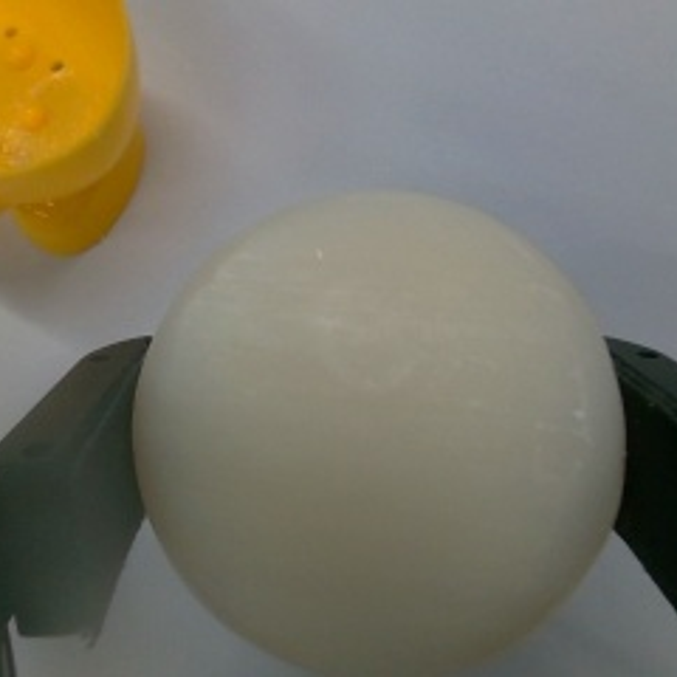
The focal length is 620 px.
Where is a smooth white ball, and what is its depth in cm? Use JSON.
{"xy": [382, 427], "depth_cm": 7.1}
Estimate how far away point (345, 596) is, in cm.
7.2
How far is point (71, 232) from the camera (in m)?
0.171
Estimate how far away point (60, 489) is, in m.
0.065
